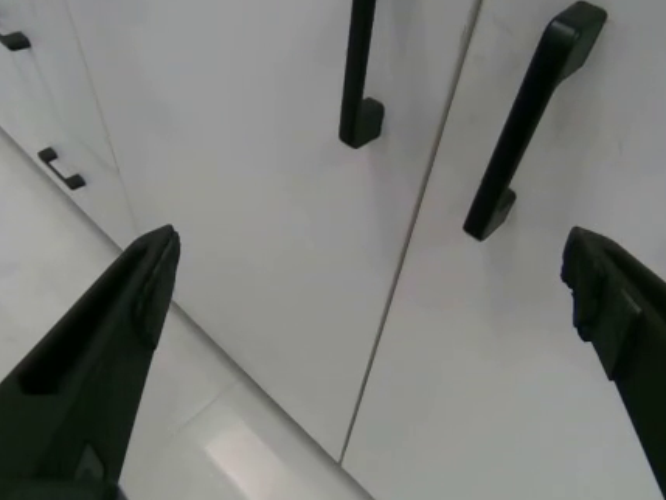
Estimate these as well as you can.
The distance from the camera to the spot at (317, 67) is 249mm.
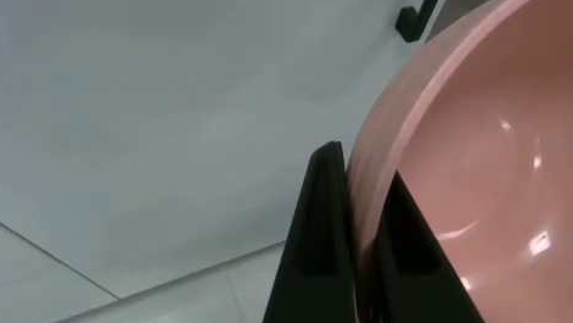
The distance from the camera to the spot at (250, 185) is 458mm.
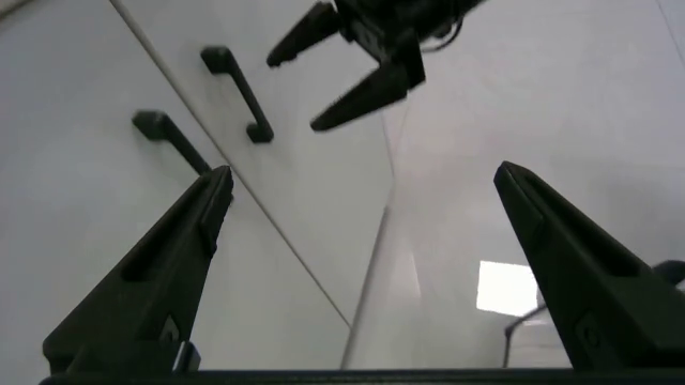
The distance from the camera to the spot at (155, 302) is 74mm.
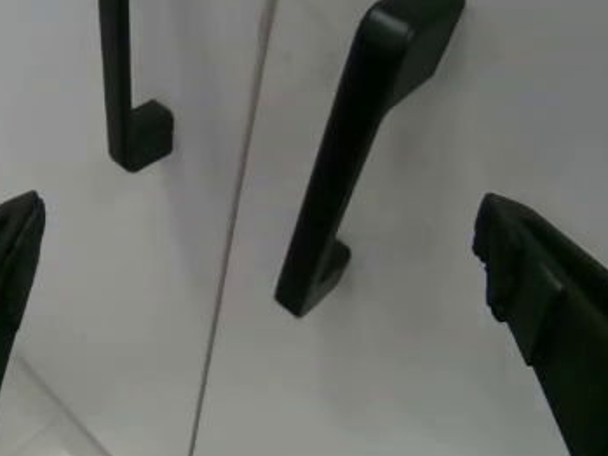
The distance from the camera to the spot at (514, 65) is 113mm.
